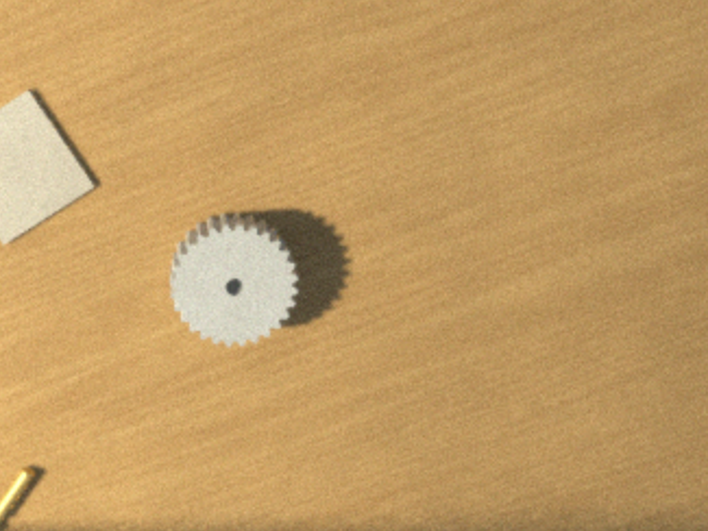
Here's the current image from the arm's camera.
Input: Does the camera see the surface at (177, 11) from a shorter distance than the surface at (604, 508)?
Output: Yes.
Input: Give the 3D distance separating the gear at (223, 262) and the tile at (16, 168). (Unit: metres)
Output: I get 0.096 m.
Input: Which is at less depth: the surface at (327, 455) or the tile at (16, 168)?
Output: The tile at (16, 168) sits closer.
Input: I need the actual distance from the surface at (192, 149) to the surface at (327, 455), not the on-screen one. (Unit: metres)
Output: I get 0.163 m.
